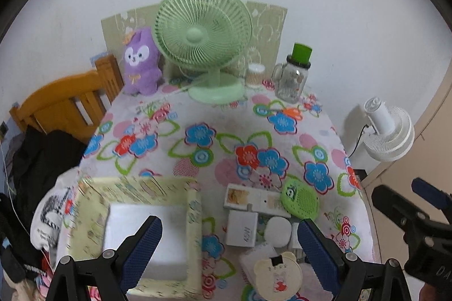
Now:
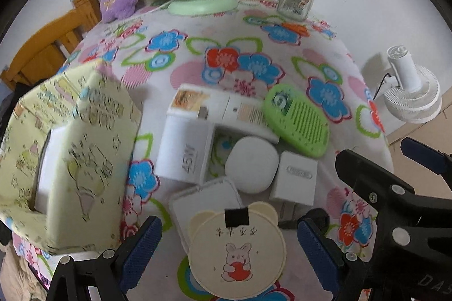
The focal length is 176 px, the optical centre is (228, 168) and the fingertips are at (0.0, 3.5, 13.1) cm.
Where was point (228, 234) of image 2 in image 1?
[274, 269]
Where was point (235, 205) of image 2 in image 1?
[274, 255]
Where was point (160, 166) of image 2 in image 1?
[230, 240]
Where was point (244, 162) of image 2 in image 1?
[274, 231]
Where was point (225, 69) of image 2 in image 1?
[251, 167]
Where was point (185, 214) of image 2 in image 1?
[249, 263]
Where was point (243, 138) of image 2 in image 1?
[271, 218]
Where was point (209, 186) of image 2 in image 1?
[258, 247]
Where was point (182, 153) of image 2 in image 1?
[242, 231]
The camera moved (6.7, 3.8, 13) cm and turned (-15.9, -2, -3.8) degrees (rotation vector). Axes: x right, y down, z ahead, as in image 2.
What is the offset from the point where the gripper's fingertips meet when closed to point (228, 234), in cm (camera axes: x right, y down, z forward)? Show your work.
In image 1: (274, 269)
Lens distortion: too large to triangulate
Estimated depth ~ 12.2 cm
Right of the camera ~ 0.0 cm
Down from the camera ~ 4.8 cm
From the fingertips = (right, down, depth) - fingertips = (0.0, 4.8, 12.2) - (0.0, 3.5, 13.1) = (0.0, 1.3, -0.9) cm
Between the fingers? maybe
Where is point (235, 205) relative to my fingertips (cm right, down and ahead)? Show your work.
In image 1: (274, 255)
Lens distortion: too large to triangulate
Estimated depth ~ 13.7 cm
Right of the camera = (x - centre x) * depth / focal length = (235 - 228) * 13.7 / 176 = 0.5 cm
Down from the camera = (y - centre y) * depth / focal length = (205 - 168) * 13.7 / 176 = 2.9 cm
From the fingertips = (right, down, depth) - fingertips = (0.5, 2.9, 13.7) - (0.0, 3.5, 13.1) = (0.5, -0.6, 0.6) cm
Between the fingers? maybe
